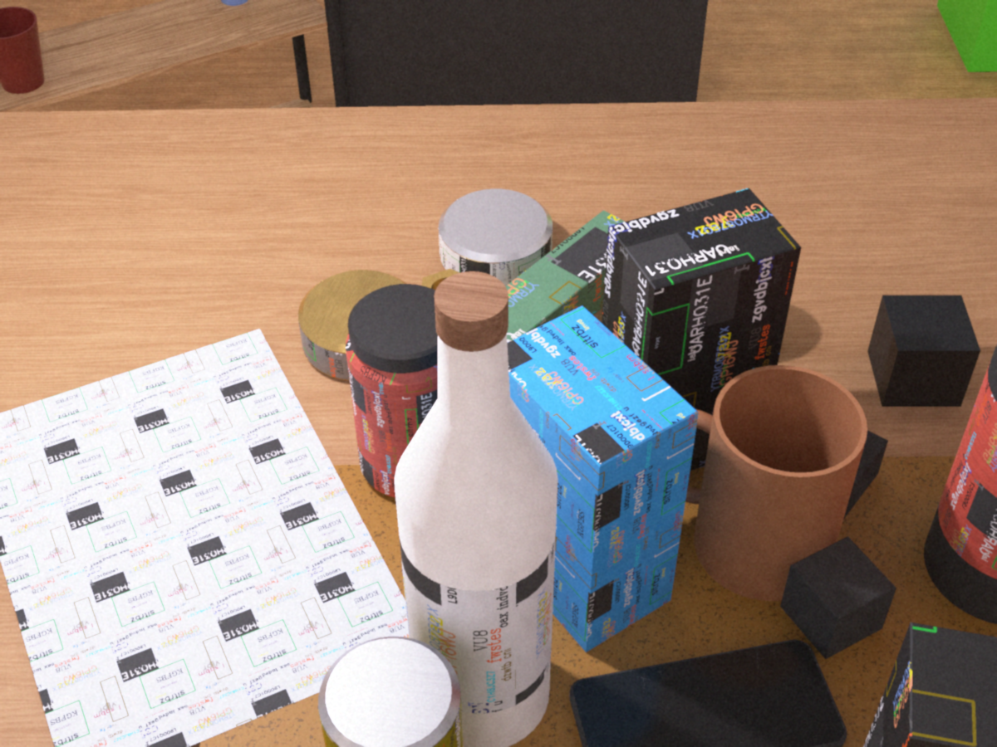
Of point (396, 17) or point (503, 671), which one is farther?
point (396, 17)

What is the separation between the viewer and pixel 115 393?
3.036 feet

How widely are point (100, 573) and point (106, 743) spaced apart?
117 mm

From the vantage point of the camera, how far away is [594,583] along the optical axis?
2.402ft

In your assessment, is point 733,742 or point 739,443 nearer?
point 733,742

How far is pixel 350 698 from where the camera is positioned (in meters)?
0.621

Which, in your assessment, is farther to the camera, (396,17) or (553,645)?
(396,17)

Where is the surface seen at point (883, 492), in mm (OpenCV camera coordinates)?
(245, 76, 861)

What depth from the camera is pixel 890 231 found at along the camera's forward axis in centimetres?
104.6

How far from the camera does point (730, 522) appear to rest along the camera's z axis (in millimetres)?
770

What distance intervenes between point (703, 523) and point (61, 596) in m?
0.386

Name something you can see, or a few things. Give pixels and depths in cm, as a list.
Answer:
- box (701,294): 75.7 cm
- jar (391,375): 77.7 cm

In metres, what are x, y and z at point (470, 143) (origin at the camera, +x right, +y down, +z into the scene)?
(-0.023, -0.193, 1.130)

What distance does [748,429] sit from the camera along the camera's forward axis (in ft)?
2.665

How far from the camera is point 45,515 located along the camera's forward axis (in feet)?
2.794

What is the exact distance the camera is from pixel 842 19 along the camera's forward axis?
2.595m

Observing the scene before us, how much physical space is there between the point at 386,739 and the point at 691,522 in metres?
0.302

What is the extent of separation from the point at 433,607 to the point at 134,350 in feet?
1.330
